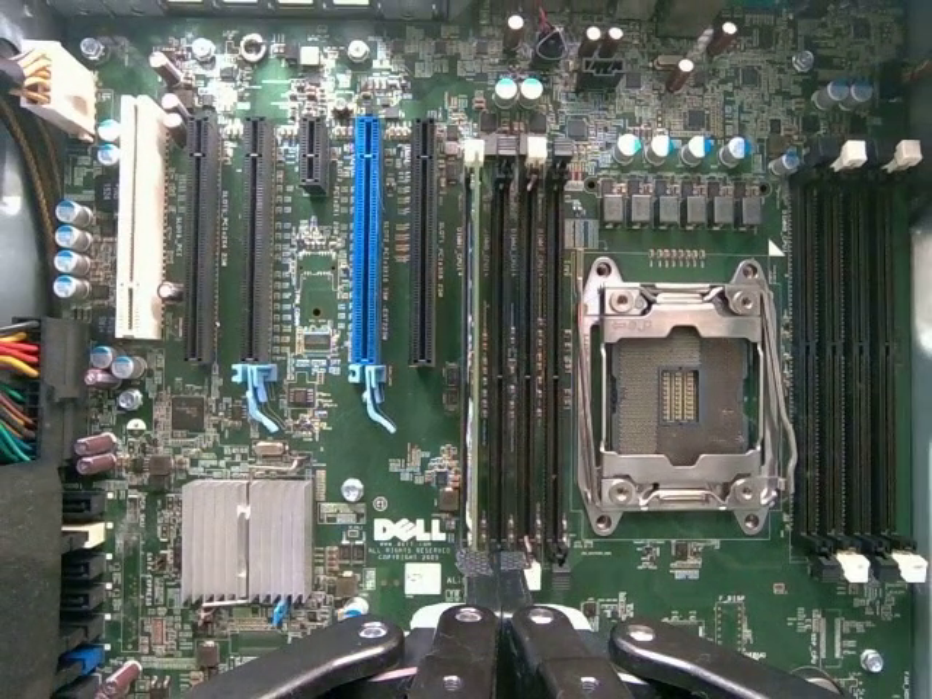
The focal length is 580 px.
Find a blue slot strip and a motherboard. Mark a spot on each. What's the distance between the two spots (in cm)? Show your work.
Blue slot strip: pixel (367, 370), depth ≈ 20.3 cm
Motherboard: pixel (441, 291), depth ≈ 21.7 cm
Difference across the image ≈ 3.9 cm
Depth difference = 21.7 − 20.3 = 1.4 cm
Straight-line distance = √(difference across the image² + depth difference²) = √(3.9² + 1.4²) = 4.1 cm
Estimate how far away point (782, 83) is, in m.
0.222
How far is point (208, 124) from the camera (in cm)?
20.7
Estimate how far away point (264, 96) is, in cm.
21.8
